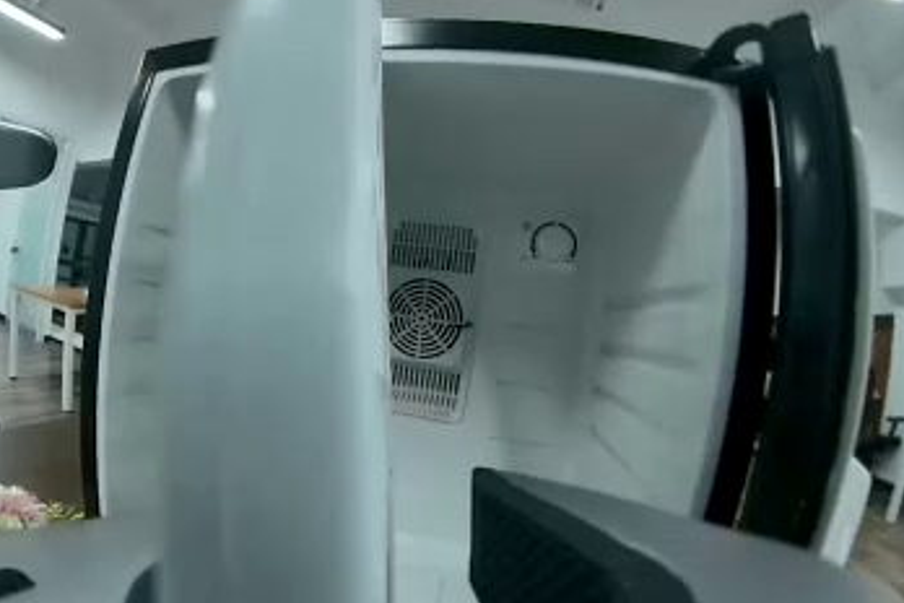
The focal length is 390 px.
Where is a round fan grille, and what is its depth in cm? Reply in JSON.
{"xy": [427, 315], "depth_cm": 38.7}
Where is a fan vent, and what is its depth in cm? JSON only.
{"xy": [432, 248], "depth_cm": 39.7}
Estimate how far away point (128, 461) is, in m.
0.226
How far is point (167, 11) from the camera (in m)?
2.988
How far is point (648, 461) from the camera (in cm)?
21.2
